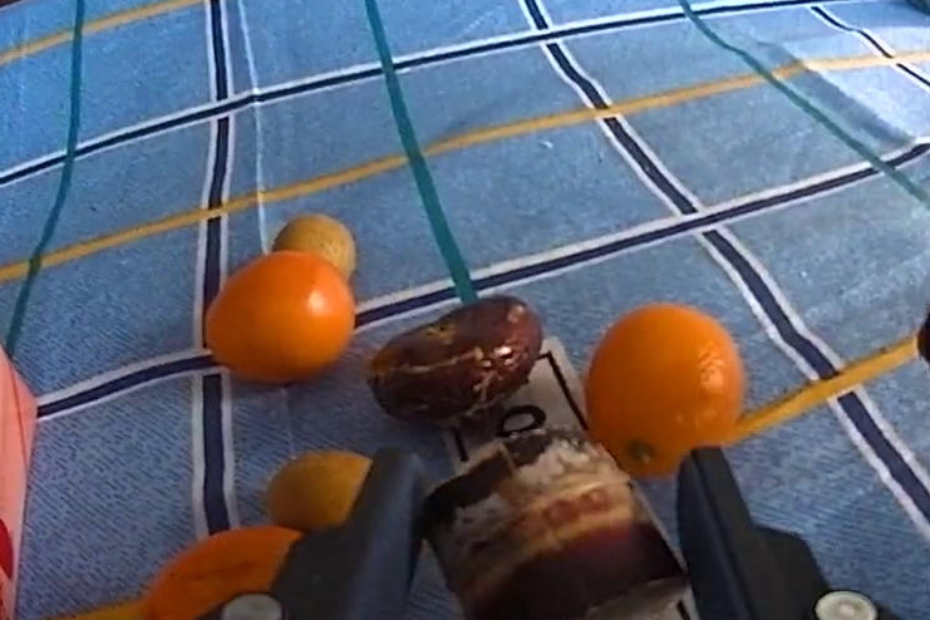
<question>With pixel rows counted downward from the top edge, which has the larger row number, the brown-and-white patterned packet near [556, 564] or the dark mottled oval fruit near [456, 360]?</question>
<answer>the brown-and-white patterned packet</answer>
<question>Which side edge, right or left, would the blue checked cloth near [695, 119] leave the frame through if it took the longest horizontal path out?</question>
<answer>left</answer>
